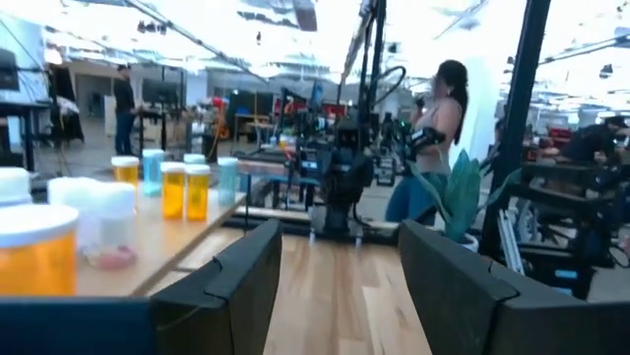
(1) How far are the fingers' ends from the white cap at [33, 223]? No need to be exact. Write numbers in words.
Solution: one hundred fifty-one millimetres
